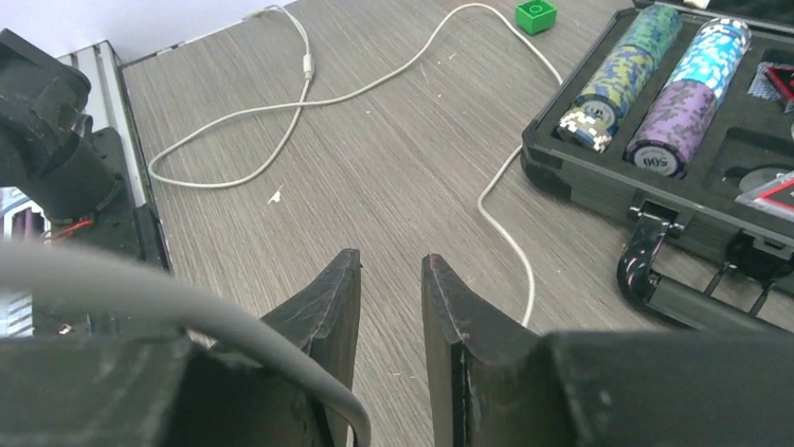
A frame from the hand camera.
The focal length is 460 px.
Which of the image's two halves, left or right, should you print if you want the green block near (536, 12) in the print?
right
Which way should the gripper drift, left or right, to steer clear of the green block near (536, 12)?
left
